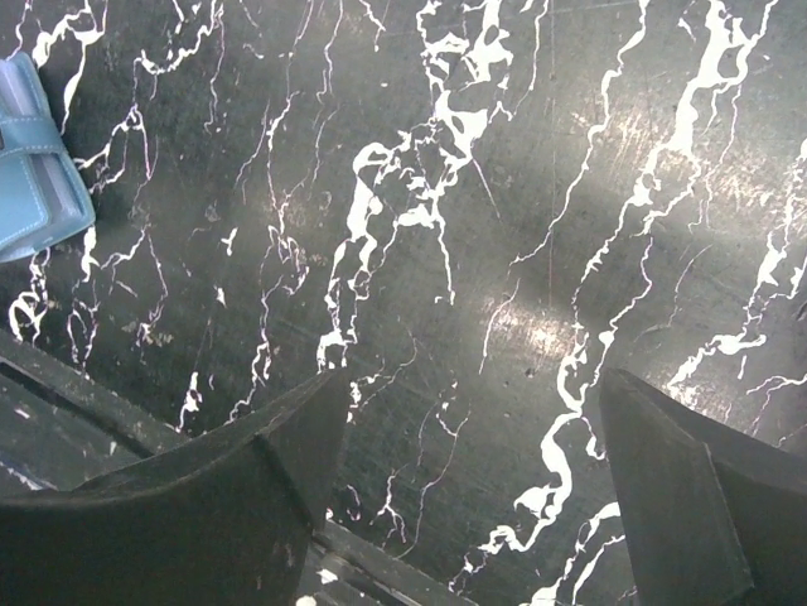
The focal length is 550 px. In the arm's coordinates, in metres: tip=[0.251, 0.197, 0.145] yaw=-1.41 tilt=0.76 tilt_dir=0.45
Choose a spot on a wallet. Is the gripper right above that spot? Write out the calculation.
Wallet: pixel (13, 179)
Where the gripper would land: (531, 305)
Offset right in the image ≈ -0.284 m
Offset up in the image ≈ 0.067 m
Image right, in the arm's axes = (cos(yaw), sin(yaw)) = (cos(-1.41), sin(-1.41)) = (0.160, -0.987)
Image up, in the arm's axes = (-sin(yaw), cos(yaw)) = (0.987, 0.160)
Move = offset right × image right + offset up × image up = -0.284 × (0.160, -0.987) + 0.067 × (0.987, 0.160) = (0.021, 0.291) m
New position = tip + move = (0.251, 0.197) + (0.021, 0.291) = (0.272, 0.488) m
Distance to move = √(0.021² + 0.291²) = 0.292 m
Lined up (within 0.02 m)? 0.292 ≥ 0.02, so no
